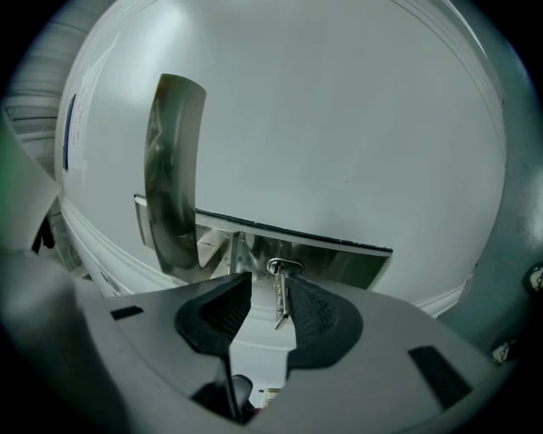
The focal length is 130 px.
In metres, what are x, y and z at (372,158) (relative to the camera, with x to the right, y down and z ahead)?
(0.093, -0.050, 0.095)

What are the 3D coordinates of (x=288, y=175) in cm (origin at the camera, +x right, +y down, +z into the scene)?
(1.5, -3.1, 10.5)

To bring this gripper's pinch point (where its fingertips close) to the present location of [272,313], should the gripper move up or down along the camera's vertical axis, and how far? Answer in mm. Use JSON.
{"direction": "down", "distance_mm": 99}

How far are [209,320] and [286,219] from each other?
3.75 inches

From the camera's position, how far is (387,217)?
11.1 centimetres

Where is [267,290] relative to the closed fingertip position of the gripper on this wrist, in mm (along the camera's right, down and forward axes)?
(3, 46, 43)

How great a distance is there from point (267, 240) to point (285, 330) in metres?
0.18

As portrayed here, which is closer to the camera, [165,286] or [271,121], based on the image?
[271,121]

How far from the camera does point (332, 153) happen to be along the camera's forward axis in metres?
0.10

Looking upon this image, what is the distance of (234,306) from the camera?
81 mm

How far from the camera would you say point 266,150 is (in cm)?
9.9

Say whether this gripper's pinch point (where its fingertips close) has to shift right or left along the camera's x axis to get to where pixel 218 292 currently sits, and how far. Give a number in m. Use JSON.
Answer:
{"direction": "left", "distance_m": 0.025}

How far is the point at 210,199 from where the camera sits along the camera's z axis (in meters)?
0.11

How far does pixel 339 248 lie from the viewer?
118 mm

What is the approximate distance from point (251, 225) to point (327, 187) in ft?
0.25

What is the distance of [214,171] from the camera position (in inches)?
4.17

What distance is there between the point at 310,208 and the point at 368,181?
63 mm

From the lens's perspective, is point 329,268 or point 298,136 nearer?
point 298,136

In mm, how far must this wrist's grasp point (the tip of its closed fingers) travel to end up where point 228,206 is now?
68

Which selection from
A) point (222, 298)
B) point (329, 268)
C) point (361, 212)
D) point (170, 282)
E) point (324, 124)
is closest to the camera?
point (222, 298)

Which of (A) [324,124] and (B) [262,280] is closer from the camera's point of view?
(A) [324,124]

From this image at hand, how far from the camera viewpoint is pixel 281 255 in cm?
13.2

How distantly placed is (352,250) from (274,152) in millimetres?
125

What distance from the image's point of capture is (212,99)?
8.4 centimetres

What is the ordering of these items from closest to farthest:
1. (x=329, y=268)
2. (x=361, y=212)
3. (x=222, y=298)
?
(x=222, y=298), (x=361, y=212), (x=329, y=268)

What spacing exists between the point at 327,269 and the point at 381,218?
0.274ft

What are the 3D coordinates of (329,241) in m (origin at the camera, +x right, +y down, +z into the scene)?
(0.060, 0.029, 0.122)
